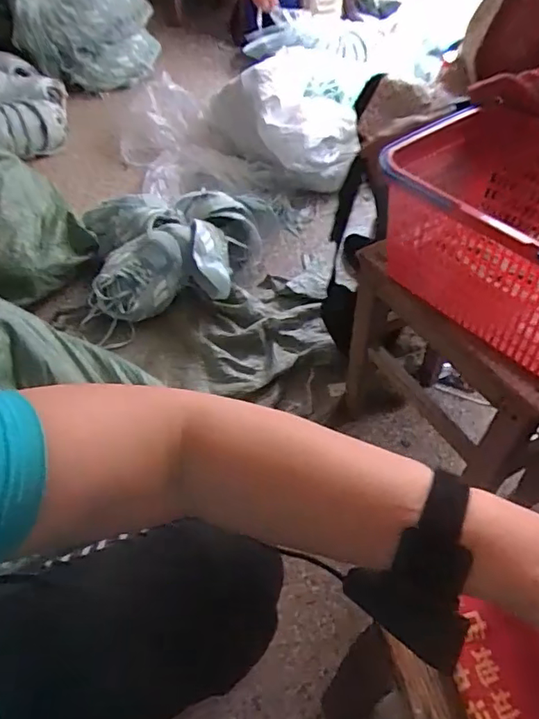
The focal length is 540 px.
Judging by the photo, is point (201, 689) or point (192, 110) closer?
point (201, 689)

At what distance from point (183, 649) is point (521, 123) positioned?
70.0cm

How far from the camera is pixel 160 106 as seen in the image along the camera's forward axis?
166.2 cm

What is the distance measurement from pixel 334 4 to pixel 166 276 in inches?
67.56

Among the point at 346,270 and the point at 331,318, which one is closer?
the point at 331,318

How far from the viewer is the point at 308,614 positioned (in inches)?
33.55

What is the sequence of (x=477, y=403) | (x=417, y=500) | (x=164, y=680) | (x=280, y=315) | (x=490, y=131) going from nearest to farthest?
(x=417, y=500)
(x=164, y=680)
(x=490, y=131)
(x=477, y=403)
(x=280, y=315)

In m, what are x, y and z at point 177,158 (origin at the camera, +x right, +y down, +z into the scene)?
(-0.274, -0.597, 1.613)

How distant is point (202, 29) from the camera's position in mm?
2256

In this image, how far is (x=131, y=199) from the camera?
1267mm

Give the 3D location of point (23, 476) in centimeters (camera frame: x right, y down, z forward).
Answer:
(-11.3, 5.4, 24.9)

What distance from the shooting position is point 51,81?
1.65 metres

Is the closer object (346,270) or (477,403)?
(477,403)

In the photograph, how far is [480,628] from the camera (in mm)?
399

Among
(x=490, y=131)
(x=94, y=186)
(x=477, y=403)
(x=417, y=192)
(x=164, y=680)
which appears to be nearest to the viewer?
(x=164, y=680)

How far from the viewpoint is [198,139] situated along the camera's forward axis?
158.8 centimetres

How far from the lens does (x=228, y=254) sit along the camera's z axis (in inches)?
49.65

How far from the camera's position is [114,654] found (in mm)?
459

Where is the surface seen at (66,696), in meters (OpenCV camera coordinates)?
(-0.171, 0.283, 0.455)

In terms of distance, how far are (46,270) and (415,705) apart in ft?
3.44

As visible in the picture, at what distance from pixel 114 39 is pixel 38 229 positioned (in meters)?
1.08

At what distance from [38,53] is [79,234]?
1027 millimetres

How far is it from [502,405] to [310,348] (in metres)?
0.56
